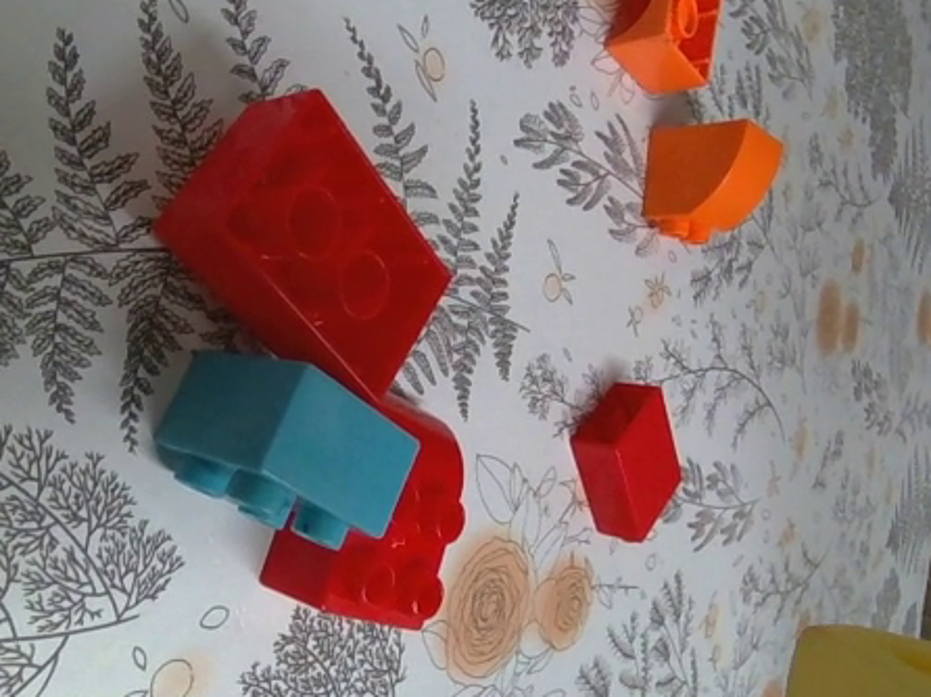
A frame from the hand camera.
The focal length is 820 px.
Estimate the sideways and vertical offset of the larger red block seen at <301, 255> from the gripper's line of sight. Use inches. Use signs: + is left and up. -> +1, +1
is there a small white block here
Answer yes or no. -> No.
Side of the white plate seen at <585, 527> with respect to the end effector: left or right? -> No white plate visible.
Find a blue brick and give the pixel. -> <291, 449>
